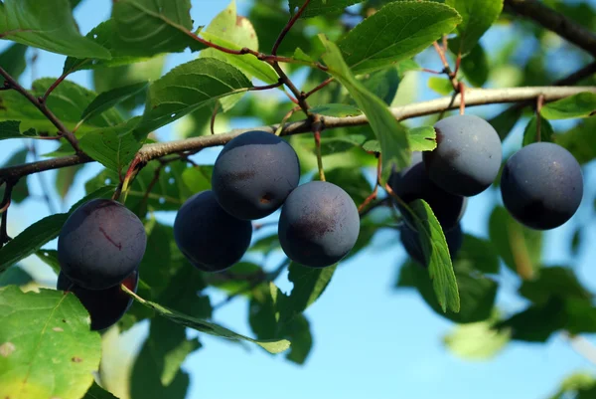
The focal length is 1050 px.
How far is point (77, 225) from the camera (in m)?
0.358
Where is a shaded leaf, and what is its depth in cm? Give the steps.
Position in the image: (372, 112)
Edge pixels: (321, 35), (406, 164)
Apparent size = √((406 − 321)² + (164 − 35)²) = 154 px
Physical size ≈ 4.8 cm
Distance from the camera = focal length × physical size / apparent size = 1050 × 4.8 / 154 = 32.7 cm
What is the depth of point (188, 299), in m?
0.490
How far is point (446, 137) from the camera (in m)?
0.397
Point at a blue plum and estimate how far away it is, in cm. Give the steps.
Position in the image: (100, 244)
Edge pixels: (71, 279), (130, 211)
Apparent size = √((130 − 71)² + (279 − 211)²) = 90 px
Physical size ≈ 3.1 cm
Distance from the camera = focal length × physical size / apparent size = 1050 × 3.1 / 90 = 36.2 cm
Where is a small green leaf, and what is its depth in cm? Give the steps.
Position in the image: (211, 326)
Edge pixels: (123, 289), (286, 348)
Apparent size = √((286 − 123)² + (348 − 289)²) = 173 px
Physical size ≈ 5.9 cm
Distance from the camera = focal length × physical size / apparent size = 1050 × 5.9 / 173 = 35.8 cm
